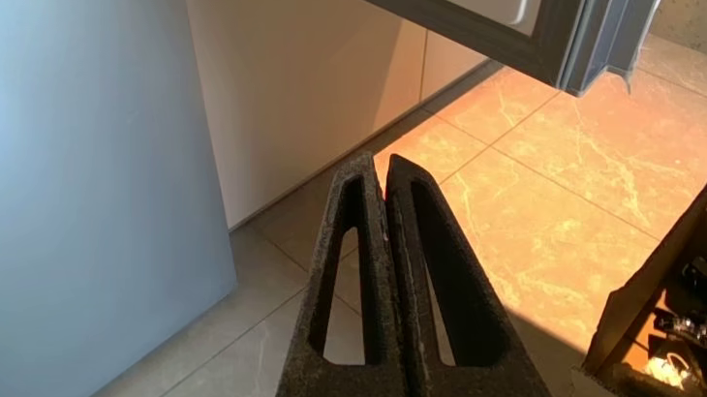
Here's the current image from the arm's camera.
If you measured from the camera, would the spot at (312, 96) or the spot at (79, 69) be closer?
The spot at (79, 69).
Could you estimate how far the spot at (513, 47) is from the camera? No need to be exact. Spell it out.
Forty-one centimetres.
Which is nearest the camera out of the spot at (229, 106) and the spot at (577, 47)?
The spot at (577, 47).
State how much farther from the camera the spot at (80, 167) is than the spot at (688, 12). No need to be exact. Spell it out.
Thirty-three centimetres.
